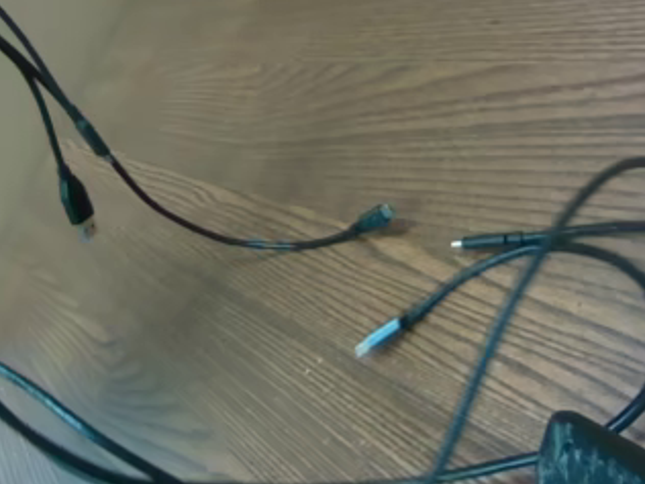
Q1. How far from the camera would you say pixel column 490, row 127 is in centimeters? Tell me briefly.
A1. Looks like 39.3 centimeters.

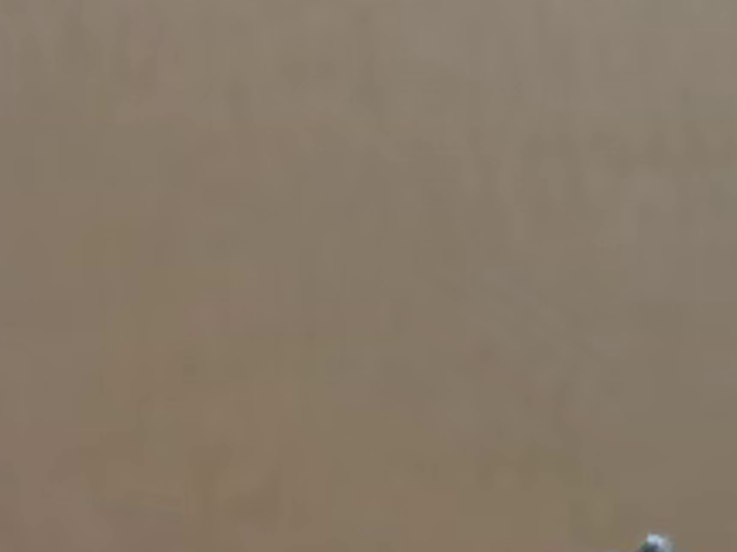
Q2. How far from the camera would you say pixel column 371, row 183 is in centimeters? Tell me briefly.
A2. Looks like 48.6 centimeters.

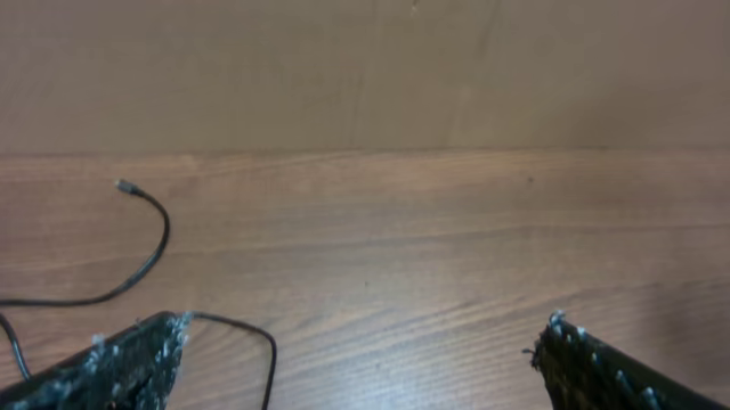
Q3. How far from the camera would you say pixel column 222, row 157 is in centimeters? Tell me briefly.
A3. Looks like 53.5 centimeters.

